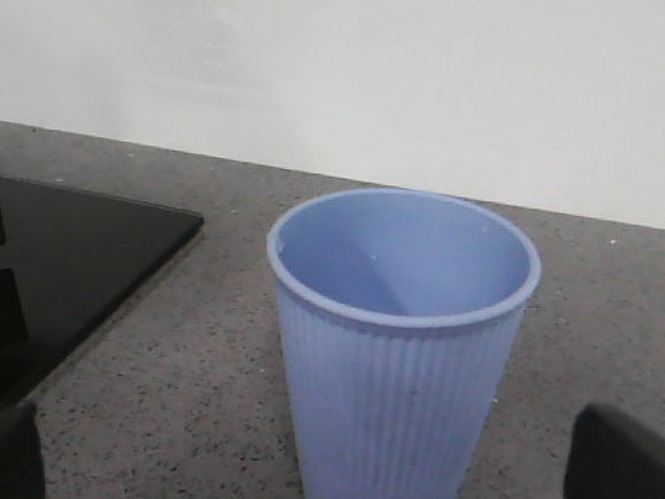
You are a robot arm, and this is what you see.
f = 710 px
<question>What's the spatial distance between the light blue ribbed cup at (403, 368) and the spot at (273, 393)? Reply in plain English.</question>
<answer>Straight line: 13.7 centimeters.</answer>
<question>depth of the spot at (337, 221)
Reply in plain English.</question>
<answer>Roughly 24.6 centimeters.</answer>
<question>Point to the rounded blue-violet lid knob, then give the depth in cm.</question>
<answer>This image doesn't seem to have a rounded blue-violet lid knob in it.</answer>
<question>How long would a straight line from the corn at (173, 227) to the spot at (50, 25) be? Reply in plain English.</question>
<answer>I can't see the corn here.</answer>
<question>Tell me the distance between the camera and the spot at (219, 253). Reply in plain English.</question>
<answer>Estimated at 42.4 centimeters.</answer>
